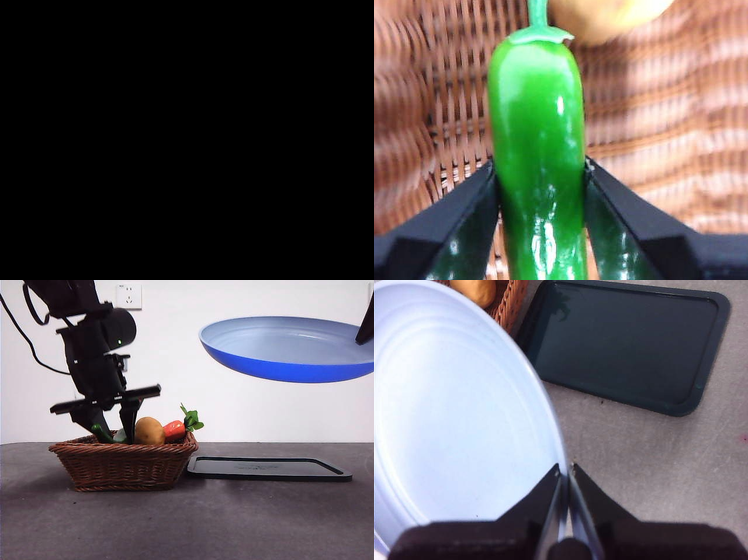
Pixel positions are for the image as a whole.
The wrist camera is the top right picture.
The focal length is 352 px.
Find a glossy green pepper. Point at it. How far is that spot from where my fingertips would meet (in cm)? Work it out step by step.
Where the fingertips would meet: at (540, 168), depth ≈ 13.3 cm
Glossy green pepper: at (537, 143), depth ≈ 10.6 cm
Forward = object depth - fingertip depth = 10.6 - 13.3 = -2.7 cm
Right of the fingertips ≈ -0.1 cm
Down from the fingertips ≈ -1.3 cm
Distance = sqrt(forward^2 + right^2 + down^2) = sqrt((-2.7)^2 + (-0.1)^2 + (-1.3)^2) = 3.0 cm
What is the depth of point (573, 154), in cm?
11.1
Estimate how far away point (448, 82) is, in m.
0.162
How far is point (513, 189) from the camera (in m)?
0.111
